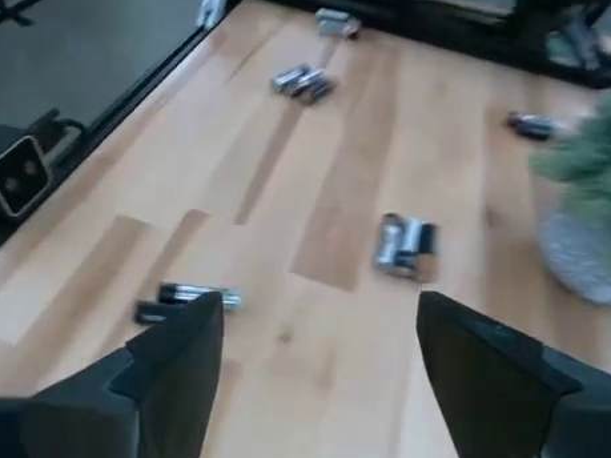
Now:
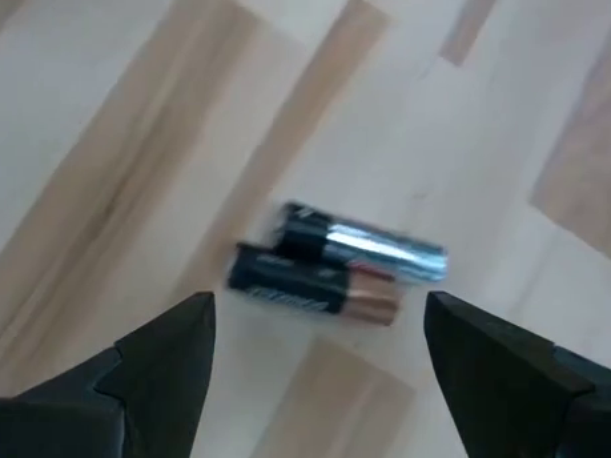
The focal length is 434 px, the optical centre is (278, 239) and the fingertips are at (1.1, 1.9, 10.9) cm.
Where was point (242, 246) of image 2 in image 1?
[141, 302]
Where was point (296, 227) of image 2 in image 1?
[164, 287]
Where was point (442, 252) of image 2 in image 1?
[236, 291]
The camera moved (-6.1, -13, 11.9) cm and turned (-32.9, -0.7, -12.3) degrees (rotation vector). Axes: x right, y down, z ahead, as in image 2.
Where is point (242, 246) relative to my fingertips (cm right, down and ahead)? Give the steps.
Same point in image 1: (141, 302)
Lens distortion: small
With the camera's turn undone = (141, 302) rotated by (32.9, 0.7, 12.3) degrees = (150, 7)
Parallax in y = 7 − 246 = -239 px
Pixels from centre = 7 − 239 = -232 px
Depth = (focal length × move down − pixels from centre × move ahead) ÷ parallax = (434 × (-13) − (-232) × 11.9) ÷ (-239) = (-5642 − (-2760.8)) ÷ (-239) = -2881.2 ÷ (-239) = 12.1 cm
Right of the camera = (x − centre x) × depth ÷ focal length = (242 − 278) × 12.1 ÷ 434 = -1.0 cm
Down from the camera = (y − centre y) × depth ÷ focal length = (246 − 239) × 12.1 ÷ 434 = 0.2 cm
From the fingertips = (right, down, depth) − fingertips = (-1.0, 0.2, 12.1) − (1.1, 1.9, 10.9) = (-2.1, -1.7, 1.2) cm
Between the fingers? no
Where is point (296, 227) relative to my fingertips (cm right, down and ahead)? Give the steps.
Same point in image 1: (164, 287)
Lens distortion: small
With the camera's turn undone = (164, 287) rotated by (32.9, 0.7, 12.3) degrees = (176, -6)
Parallax in y = -6 − 227 = -233 px
Pixels from centre = -6 − 239 = -245 px
Depth = (focal length × move down − pixels from centre × move ahead) ÷ parallax = (434 × (-13) − (-245) × 11.9) ÷ (-233) = (-5642 − (-2915.5)) ÷ (-233) = -2726.5 ÷ (-233) = 11.7 cm
Right of the camera = (x − centre x) × depth ÷ focal length = (296 − 278) × 11.7 ÷ 434 = 0.5 cm
Down from the camera = (y − centre y) × depth ÷ focal length = (227 − 239) × 11.7 ÷ 434 = -0.3 cm
From the fingertips = (right, down, depth) − fingertips = (0.5, -0.3, 11.7) − (1.1, 1.9, 10.9) = (-0.6, -2.2, 0.8) cm
Between the fingers? no
